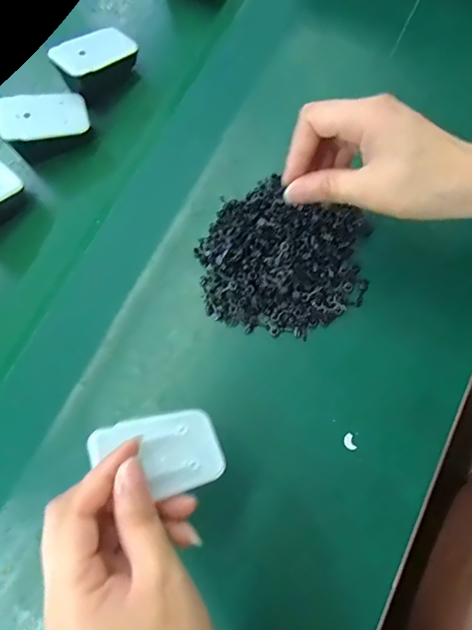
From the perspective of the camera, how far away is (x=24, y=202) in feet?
1.32

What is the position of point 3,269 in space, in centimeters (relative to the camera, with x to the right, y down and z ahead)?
(-19.2, -3.7, 38.2)

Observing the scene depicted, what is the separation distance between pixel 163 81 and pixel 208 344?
0.822 ft

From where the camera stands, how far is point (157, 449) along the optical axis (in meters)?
0.26

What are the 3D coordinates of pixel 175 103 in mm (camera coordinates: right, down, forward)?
(-53, -187, 408)

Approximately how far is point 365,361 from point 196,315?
0.417ft

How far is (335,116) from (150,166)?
0.18 metres

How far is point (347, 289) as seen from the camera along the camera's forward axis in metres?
0.34

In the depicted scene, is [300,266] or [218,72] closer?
[300,266]

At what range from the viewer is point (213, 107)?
0.41m

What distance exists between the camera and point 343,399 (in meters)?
0.32

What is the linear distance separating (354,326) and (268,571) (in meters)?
0.17

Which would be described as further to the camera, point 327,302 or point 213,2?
point 213,2

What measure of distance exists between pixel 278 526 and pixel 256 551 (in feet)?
0.07

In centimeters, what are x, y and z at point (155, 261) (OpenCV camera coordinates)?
(-6.3, -4.2, 36.4)

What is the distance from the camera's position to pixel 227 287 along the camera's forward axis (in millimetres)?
340

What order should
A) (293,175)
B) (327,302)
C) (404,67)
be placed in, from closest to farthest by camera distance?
(293,175), (327,302), (404,67)

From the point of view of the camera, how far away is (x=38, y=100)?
0.38 meters

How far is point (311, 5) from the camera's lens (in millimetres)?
415

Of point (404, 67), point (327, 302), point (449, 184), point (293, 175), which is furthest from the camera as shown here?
point (404, 67)

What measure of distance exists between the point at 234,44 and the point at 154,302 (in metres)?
0.25

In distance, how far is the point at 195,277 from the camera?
35.3cm
